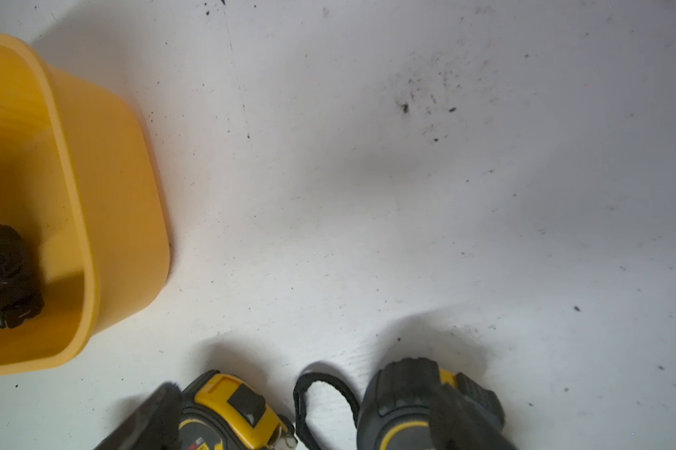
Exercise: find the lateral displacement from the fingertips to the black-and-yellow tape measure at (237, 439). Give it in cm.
left: 3.3 cm
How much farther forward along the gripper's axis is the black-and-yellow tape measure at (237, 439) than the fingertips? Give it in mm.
about 34 mm
